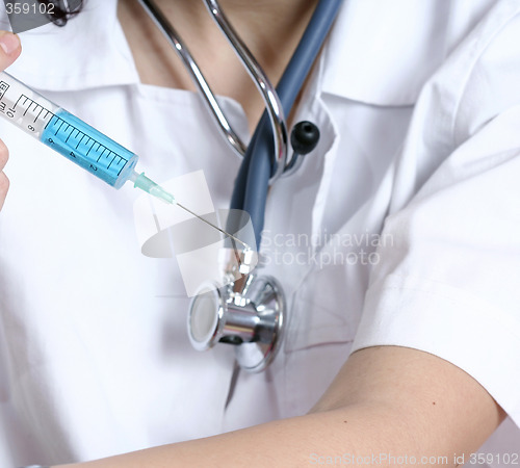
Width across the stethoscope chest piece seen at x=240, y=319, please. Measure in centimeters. About 4.4 centimeters
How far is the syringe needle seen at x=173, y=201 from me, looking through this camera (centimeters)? About 40.4 centimeters
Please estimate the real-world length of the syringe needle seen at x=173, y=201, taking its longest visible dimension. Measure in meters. About 0.059 meters
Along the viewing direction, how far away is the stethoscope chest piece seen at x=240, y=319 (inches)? About 17.7 inches
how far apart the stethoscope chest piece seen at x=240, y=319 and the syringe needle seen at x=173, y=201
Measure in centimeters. About 7.4 centimeters
